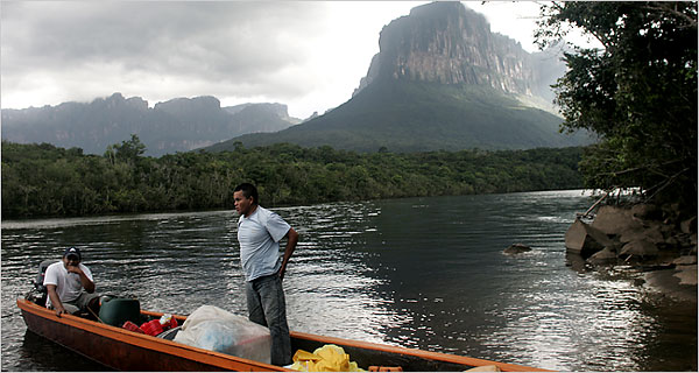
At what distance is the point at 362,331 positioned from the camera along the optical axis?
412 inches

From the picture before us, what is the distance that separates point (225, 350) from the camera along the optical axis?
6.57 m

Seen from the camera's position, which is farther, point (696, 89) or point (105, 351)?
point (696, 89)

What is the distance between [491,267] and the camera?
57.3ft

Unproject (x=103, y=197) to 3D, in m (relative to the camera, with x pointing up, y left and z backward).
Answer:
(-1.53, 33.99, -71.75)

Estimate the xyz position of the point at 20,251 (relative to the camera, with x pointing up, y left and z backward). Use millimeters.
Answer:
(-3238, 16482, -26047)

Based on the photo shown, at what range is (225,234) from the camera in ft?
105

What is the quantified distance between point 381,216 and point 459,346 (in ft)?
119

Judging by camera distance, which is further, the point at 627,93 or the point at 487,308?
the point at 627,93

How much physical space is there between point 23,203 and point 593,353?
237 ft

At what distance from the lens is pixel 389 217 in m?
43.9

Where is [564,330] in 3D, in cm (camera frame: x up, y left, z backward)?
(-276, -412, -997)

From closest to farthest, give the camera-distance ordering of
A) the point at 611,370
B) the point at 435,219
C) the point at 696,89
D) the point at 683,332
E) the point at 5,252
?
the point at 611,370, the point at 683,332, the point at 696,89, the point at 5,252, the point at 435,219

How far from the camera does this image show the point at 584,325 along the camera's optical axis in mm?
10219

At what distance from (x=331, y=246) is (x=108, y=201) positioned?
184 ft

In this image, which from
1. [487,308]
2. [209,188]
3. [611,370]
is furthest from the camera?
[209,188]

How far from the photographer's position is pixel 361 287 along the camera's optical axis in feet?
49.4

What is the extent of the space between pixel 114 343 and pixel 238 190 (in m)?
3.59

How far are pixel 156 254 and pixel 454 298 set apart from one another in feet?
50.4

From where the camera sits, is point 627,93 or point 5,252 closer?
point 627,93

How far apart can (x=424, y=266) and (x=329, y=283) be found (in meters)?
4.15

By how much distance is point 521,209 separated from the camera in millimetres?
46625

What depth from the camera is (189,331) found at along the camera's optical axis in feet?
22.9
